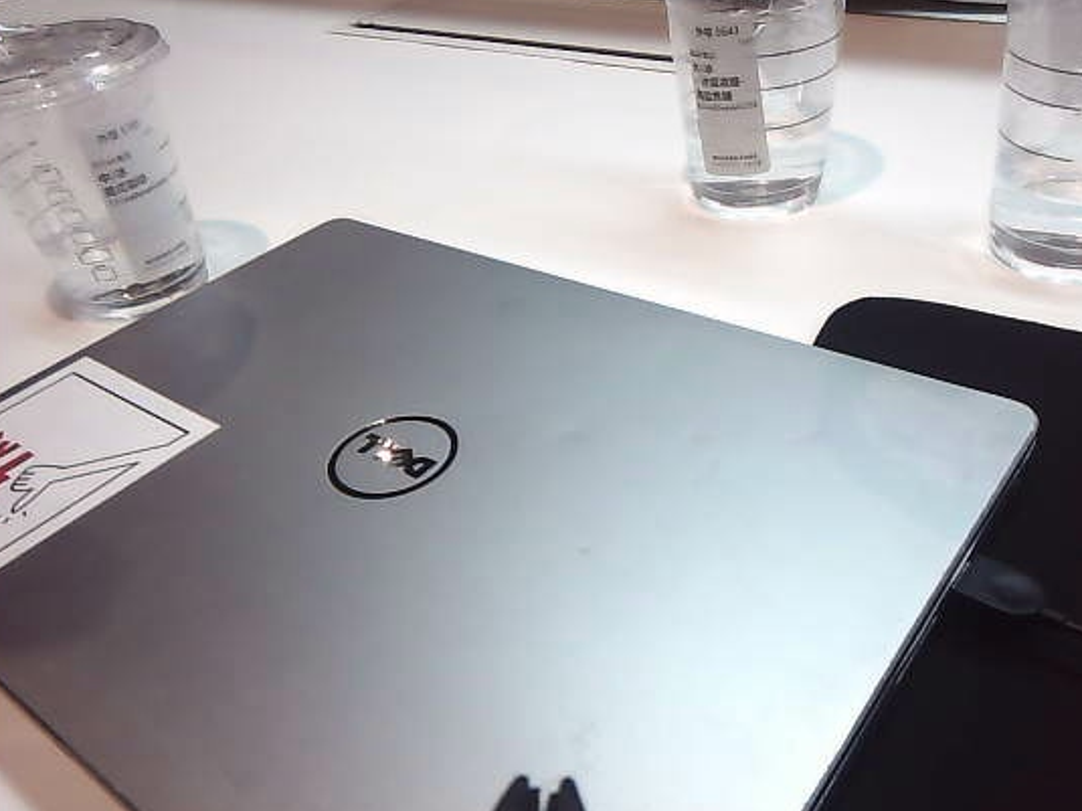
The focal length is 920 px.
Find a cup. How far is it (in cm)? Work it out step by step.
Position in the image: (77, 148)
Edges: (60, 26), (111, 316)
Size in the image = sqrt((111 - 60)^2 + (316 - 26)^2) = 294 px
True size: about 11.8 cm
Depth = focal length * true size / size in the image = 920 * 11.8 / 294 = 36.9 cm
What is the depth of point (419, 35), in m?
0.755
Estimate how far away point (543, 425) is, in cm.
29.1
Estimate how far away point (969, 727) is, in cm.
21.7
